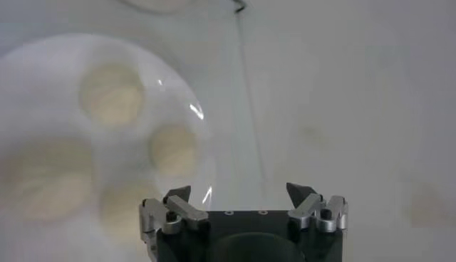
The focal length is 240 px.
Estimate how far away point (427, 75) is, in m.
0.40
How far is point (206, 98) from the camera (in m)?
0.48
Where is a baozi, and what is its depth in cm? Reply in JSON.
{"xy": [174, 149], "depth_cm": 38.1}
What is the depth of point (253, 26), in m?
0.60
